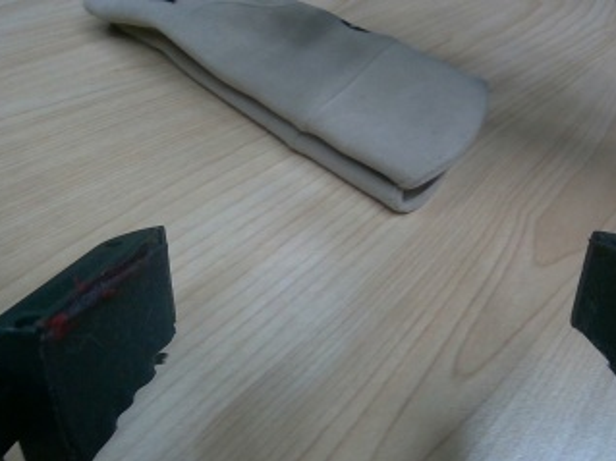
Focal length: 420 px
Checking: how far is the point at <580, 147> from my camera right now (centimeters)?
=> ~20.0 centimeters
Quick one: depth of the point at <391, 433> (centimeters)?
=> ~11.0 centimeters
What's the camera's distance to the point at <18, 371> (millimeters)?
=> ~56 millimeters
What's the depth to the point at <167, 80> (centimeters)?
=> ~23.0 centimeters
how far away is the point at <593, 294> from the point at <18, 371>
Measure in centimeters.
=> ~9.9 centimeters
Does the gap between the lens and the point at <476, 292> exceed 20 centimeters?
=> no
